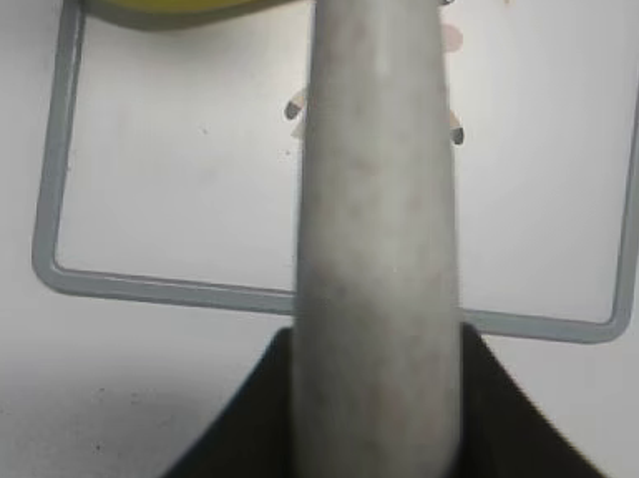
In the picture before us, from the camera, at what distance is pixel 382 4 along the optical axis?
90mm

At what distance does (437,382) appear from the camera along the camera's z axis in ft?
0.296

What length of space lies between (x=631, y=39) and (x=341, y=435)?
0.269m

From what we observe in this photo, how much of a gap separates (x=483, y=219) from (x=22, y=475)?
7.45 inches

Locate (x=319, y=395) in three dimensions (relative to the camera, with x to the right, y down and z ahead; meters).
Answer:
(0.000, 0.017, 0.091)

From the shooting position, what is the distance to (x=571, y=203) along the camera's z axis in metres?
0.308

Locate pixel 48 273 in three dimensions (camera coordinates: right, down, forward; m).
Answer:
(-0.094, 0.012, 0.295)

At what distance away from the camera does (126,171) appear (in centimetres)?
29.6

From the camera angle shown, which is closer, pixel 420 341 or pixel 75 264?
pixel 420 341

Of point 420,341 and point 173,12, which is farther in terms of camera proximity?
point 173,12

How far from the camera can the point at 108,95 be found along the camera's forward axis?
0.295 metres

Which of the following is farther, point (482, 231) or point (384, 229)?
point (482, 231)

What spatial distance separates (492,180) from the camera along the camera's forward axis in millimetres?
305

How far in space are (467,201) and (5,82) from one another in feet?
0.560

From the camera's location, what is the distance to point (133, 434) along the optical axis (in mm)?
302

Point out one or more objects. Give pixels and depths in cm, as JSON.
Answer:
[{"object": "handle", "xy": [370, 190], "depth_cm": 8.8}, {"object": "board", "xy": [550, 190], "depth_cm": 30.7}]

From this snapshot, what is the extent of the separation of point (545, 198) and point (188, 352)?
0.479 ft

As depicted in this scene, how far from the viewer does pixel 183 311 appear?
303 mm
